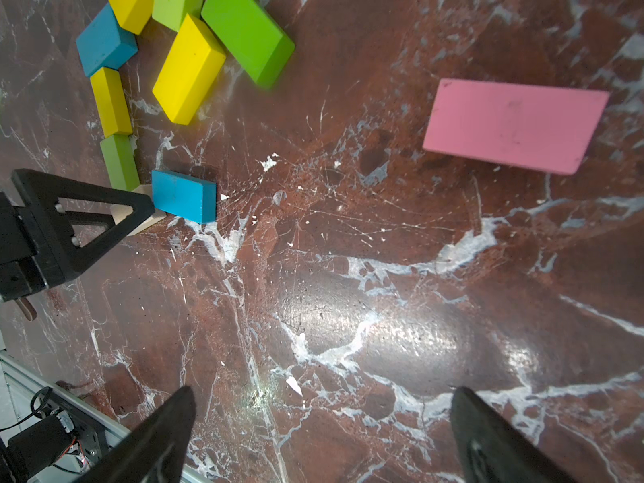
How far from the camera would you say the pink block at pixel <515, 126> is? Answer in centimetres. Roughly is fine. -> 11 cm
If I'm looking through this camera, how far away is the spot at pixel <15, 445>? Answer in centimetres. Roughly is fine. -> 39 cm
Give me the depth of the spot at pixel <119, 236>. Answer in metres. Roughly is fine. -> 0.21 m
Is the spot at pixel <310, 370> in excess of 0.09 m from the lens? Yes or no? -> Yes
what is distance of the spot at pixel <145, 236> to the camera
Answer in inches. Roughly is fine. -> 11 in
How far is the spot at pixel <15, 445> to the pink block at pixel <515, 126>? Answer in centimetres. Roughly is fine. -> 67 cm
